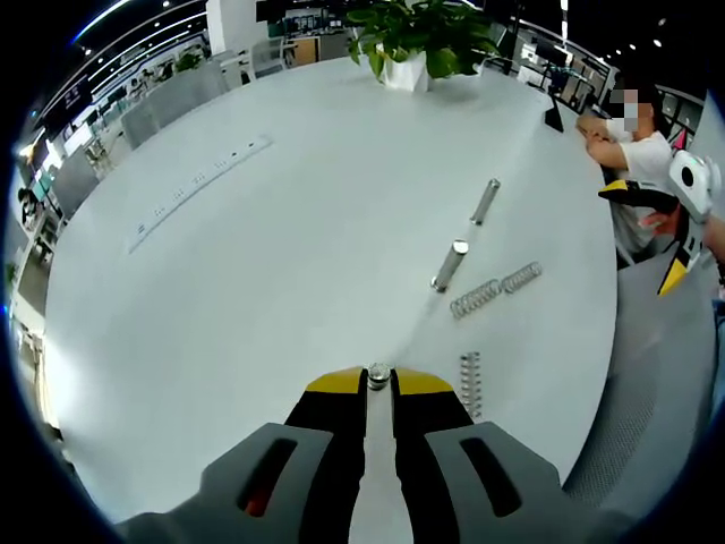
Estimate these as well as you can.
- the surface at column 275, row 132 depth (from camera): 14.3 inches
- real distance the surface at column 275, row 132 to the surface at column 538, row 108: 38.3 inches
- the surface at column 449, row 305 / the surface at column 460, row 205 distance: 5.1 inches
